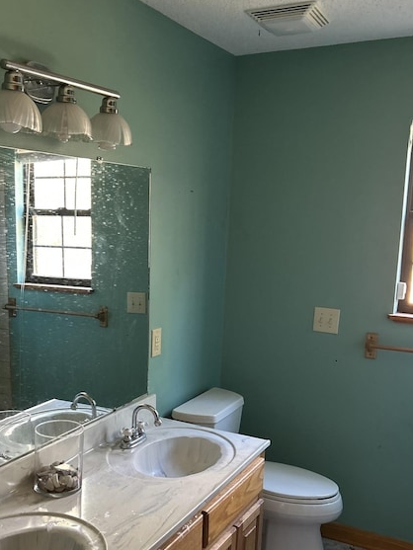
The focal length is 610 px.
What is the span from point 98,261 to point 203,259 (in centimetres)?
82

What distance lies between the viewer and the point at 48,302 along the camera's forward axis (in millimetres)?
2091

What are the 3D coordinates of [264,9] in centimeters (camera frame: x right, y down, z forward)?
(22, -102, 247)

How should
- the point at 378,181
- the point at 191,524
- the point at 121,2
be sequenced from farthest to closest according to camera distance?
the point at 378,181 → the point at 121,2 → the point at 191,524

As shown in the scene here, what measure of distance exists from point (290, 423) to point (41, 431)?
1572 millimetres

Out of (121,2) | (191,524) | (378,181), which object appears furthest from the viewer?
(378,181)

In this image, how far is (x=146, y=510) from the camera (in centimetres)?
176

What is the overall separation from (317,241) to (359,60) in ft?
2.78

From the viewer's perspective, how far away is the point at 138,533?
162 centimetres

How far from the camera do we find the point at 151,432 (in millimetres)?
2442

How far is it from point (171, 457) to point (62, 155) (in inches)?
48.7

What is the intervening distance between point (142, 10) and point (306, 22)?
0.66m

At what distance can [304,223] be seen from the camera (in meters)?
3.13

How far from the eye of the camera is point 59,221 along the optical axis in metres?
2.14

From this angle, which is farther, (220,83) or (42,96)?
(220,83)

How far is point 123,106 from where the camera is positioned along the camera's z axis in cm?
234

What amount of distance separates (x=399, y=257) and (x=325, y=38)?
1.06 metres

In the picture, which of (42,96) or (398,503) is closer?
(42,96)

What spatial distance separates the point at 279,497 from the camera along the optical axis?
265 cm

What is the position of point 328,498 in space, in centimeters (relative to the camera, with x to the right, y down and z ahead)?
(55, 100, 268)

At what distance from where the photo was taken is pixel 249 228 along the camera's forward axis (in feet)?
10.7

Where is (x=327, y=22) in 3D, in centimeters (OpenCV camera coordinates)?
(50, -104, 267)

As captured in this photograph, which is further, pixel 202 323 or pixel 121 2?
pixel 202 323
